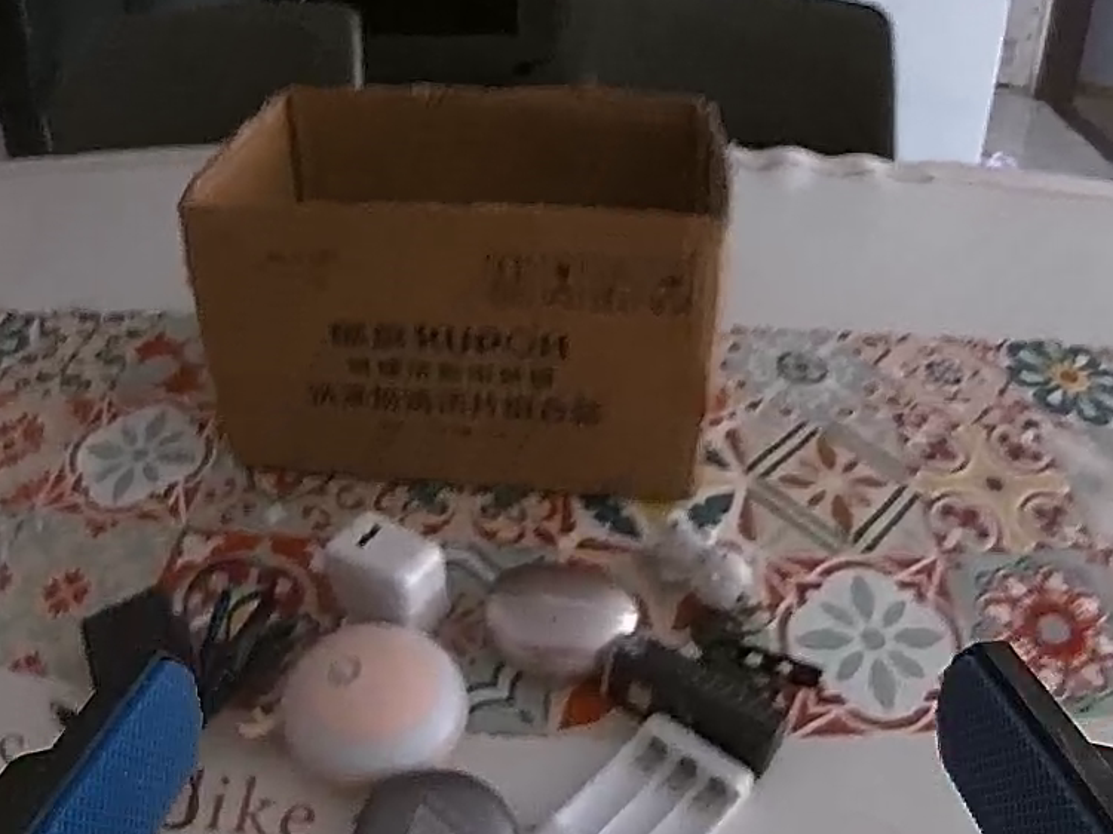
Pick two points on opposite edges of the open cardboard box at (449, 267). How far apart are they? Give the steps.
True size ≈ 20.1 cm
Endpoints: (435, 484), (462, 87)
Size in pixels = √((462 − 435)² + (484 − 87)²) = 398 px
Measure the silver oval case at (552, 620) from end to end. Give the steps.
True size ≈ 5.2 cm
Endpoints: (511, 665), (599, 570)
Size in pixels = √((599 − 511)² + (665 − 570)²) = 129 px
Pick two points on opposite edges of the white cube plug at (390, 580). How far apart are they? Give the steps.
True size ≈ 5.6 cm
Endpoints: (322, 546), (445, 608)
Size in pixels = √((445 − 322)² + (608 − 546)²) = 138 px
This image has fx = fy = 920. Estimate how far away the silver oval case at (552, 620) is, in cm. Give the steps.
Depth = focal length × true size / size in pixels = 920 × 5.2 / 129 = 37.1 cm
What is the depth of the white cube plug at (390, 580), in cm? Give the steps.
Depth = focal length × true size / size in pixels = 920 × 5.6 / 138 = 37.3 cm
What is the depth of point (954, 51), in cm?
153.1
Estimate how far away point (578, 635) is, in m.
0.35
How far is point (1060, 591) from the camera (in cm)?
38.9
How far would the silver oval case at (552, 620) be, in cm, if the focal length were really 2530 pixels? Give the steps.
Depth = focal length × true size / size in pixels = 2530 × 5.2 / 129 = 102.0 cm
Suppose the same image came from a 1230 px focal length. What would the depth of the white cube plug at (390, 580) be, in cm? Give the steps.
Depth = focal length × true size / size in pixels = 1230 × 5.6 / 138 = 49.9 cm
